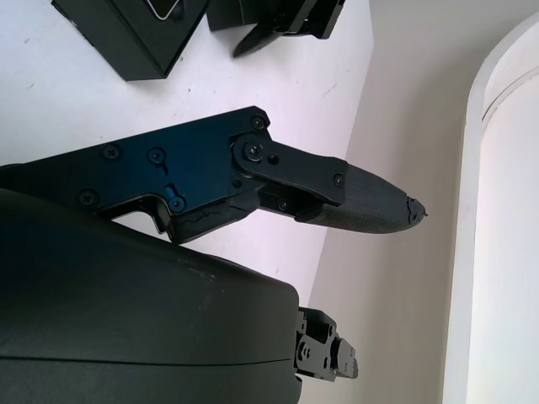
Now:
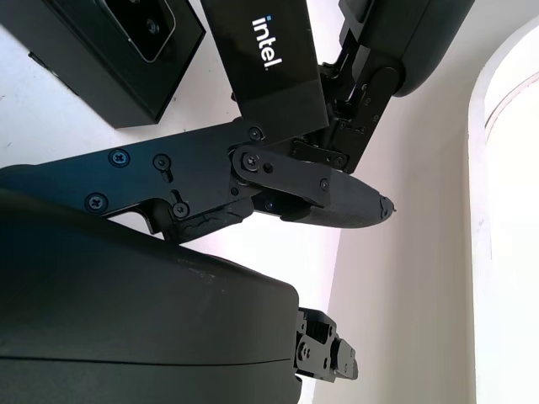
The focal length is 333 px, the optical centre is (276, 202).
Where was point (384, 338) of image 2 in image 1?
[366, 311]
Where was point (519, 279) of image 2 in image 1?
[499, 263]
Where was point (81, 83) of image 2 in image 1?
[98, 34]
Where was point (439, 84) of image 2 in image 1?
[443, 70]
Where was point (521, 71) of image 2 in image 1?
[525, 62]
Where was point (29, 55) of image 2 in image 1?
[52, 3]
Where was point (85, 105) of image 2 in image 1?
[99, 57]
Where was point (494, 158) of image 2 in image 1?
[489, 147]
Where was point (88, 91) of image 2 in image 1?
[104, 42]
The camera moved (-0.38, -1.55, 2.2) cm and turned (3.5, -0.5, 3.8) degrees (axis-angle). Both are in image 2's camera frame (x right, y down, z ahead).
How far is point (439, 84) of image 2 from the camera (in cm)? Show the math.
In image 1: (443, 70)
Lens distortion: small
With the camera's turn undone = (443, 70) rotated by (-3.5, 0.5, -3.8) degrees = (434, 82)
Parallax in x = 434 - 439 = -5 px, too small to triangulate
Depth ~ 100.8 cm
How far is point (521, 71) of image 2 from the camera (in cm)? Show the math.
In image 1: (525, 62)
Lens distortion: small
With the camera's turn undone = (525, 62) rotated by (-3.5, 0.5, -3.8) degrees = (514, 69)
Parallax in x = 514 - 521 = -7 px, too small to triangulate
Depth ~ 91.1 cm
